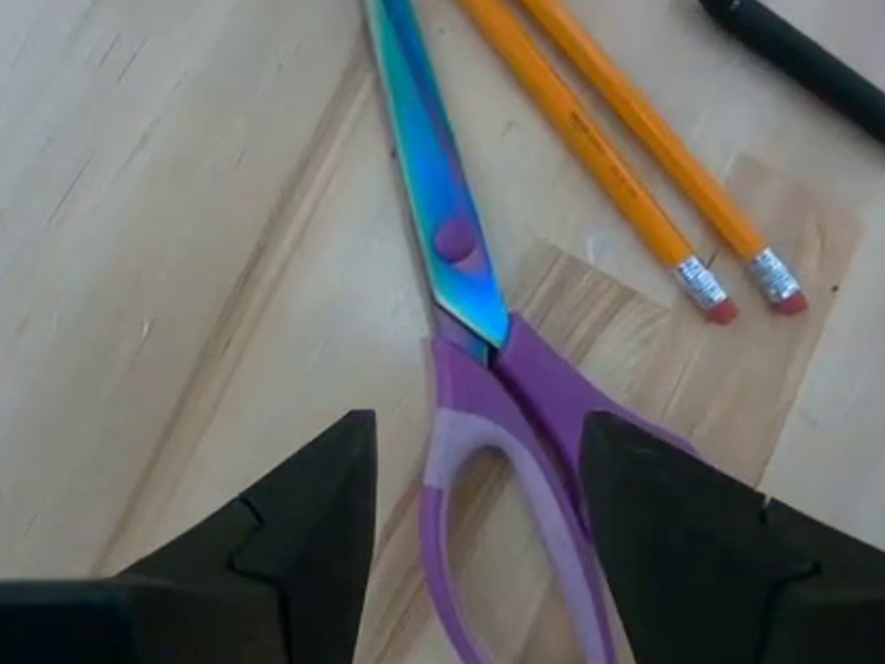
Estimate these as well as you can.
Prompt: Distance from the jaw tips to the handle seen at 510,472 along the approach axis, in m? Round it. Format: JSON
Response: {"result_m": 0.05}

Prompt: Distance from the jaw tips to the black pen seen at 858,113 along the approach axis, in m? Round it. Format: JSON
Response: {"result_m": 0.10}

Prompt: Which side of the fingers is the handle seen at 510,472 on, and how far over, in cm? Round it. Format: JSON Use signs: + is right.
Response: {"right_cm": 1}

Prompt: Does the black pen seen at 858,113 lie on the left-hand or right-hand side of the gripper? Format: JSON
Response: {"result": "right"}

